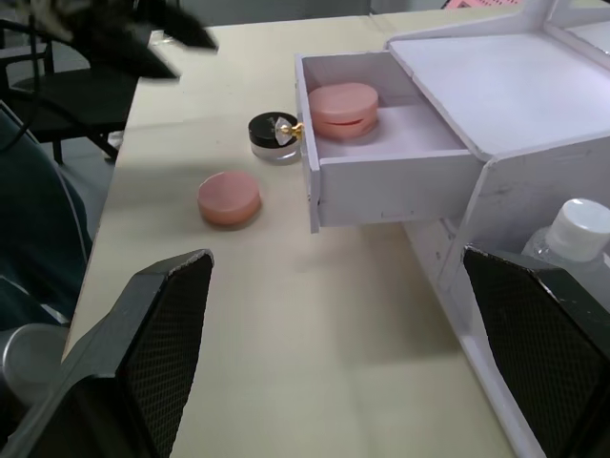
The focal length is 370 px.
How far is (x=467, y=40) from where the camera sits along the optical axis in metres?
0.284

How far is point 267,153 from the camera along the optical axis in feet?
1.223

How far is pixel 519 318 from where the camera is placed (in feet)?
0.251

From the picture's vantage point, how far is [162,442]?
0.066m

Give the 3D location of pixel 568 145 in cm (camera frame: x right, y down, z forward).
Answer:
(12.6, -3.8, 17.6)

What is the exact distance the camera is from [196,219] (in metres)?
0.321

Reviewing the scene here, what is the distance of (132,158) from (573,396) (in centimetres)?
40.4

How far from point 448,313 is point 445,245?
47 millimetres

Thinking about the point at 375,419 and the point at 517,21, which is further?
the point at 517,21

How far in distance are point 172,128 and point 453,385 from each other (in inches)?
14.73

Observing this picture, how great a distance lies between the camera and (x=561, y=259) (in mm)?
170

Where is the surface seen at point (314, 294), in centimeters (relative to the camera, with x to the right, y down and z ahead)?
(0.6, 4.9, 26.5)

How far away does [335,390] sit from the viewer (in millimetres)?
218

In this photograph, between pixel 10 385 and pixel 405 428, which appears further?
pixel 10 385

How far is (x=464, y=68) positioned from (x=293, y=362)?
223mm

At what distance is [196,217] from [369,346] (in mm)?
180

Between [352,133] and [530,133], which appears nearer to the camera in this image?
[530,133]

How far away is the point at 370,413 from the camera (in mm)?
209

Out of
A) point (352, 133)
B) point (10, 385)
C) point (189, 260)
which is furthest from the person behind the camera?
point (10, 385)

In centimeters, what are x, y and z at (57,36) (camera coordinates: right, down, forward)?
(-18.7, -14.2, 27.7)

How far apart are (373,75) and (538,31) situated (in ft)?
0.448

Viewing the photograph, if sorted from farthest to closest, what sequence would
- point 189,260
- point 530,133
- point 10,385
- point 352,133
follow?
point 10,385 → point 352,133 → point 530,133 → point 189,260

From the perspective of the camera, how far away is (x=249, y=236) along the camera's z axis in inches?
12.06
